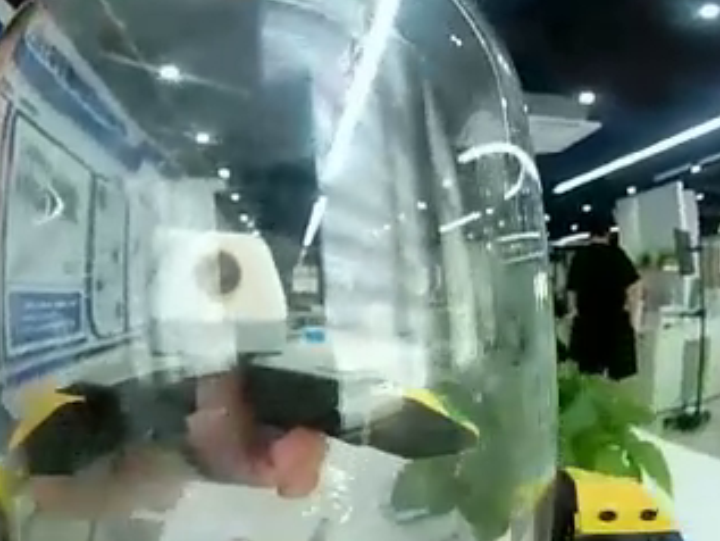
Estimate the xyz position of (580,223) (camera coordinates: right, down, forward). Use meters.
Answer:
(2.500, -0.474, 4.984)

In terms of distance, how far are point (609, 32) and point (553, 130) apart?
4.370 feet

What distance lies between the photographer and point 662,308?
11.830 ft

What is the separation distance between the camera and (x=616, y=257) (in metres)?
3.694

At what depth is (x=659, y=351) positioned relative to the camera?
3.383 meters

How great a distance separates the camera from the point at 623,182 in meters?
4.642

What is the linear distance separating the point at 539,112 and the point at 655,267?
178.7 cm

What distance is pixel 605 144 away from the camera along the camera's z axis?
13.525 ft

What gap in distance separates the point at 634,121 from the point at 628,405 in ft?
13.083

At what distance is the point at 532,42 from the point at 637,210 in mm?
2447

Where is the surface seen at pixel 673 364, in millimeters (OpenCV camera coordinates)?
(2607, 798, 3276)

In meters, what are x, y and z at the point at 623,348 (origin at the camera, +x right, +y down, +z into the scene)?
(2.089, 0.631, 3.331)

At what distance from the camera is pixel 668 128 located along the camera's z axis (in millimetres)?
3585

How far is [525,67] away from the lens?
10.330 feet

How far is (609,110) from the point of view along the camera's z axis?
353.1 centimetres

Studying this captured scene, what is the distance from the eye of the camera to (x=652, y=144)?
3.930 meters
